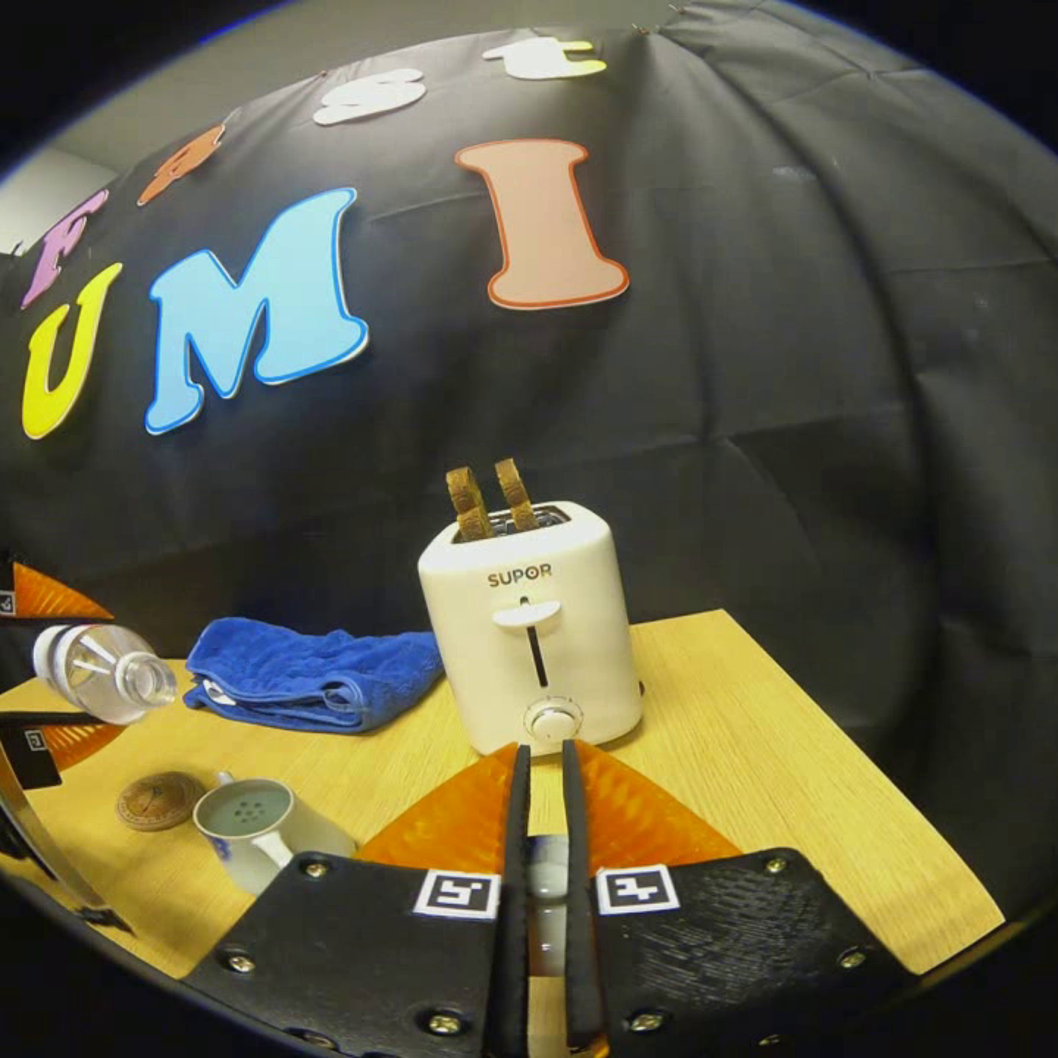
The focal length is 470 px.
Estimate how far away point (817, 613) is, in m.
0.475
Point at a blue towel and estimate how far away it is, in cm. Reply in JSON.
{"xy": [279, 678], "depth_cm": 41.1}
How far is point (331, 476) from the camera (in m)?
0.479
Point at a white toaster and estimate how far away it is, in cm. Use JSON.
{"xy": [520, 589], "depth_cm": 25.2}
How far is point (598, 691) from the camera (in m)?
0.270
